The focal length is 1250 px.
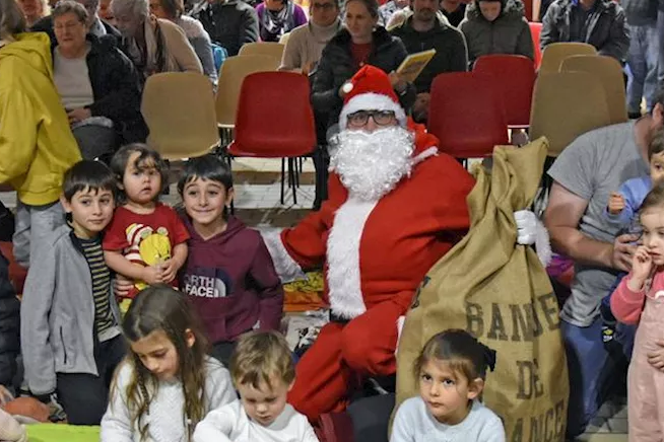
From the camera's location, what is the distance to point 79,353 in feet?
14.2

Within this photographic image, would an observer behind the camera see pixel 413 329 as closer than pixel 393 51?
Yes

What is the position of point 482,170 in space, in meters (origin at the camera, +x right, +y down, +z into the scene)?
(0.46, -0.15, 3.85)

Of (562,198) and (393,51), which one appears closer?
(562,198)

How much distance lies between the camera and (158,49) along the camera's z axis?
25.7ft

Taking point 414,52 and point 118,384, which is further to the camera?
point 414,52

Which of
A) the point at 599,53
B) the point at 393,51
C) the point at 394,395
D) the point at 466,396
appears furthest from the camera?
the point at 599,53

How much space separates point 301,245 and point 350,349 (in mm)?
459

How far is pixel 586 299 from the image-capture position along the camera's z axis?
14.4 ft

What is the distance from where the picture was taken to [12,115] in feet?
15.5

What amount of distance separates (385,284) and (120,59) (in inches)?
107

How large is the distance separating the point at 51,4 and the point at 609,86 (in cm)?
465

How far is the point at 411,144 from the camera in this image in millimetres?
4127

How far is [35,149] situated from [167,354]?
153 cm

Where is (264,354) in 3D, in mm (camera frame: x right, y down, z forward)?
(-186, 367, 3421)

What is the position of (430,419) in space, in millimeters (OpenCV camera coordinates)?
(272, 546, 3422)

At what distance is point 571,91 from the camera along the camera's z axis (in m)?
7.14

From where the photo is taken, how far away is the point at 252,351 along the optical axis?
3425 millimetres

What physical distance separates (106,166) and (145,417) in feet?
3.70

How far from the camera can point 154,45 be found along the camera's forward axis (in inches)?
308

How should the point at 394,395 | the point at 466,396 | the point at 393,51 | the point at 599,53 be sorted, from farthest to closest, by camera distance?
the point at 599,53 > the point at 393,51 > the point at 394,395 > the point at 466,396

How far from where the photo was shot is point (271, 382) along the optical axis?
3.42 metres

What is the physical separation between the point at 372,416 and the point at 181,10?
5266 millimetres
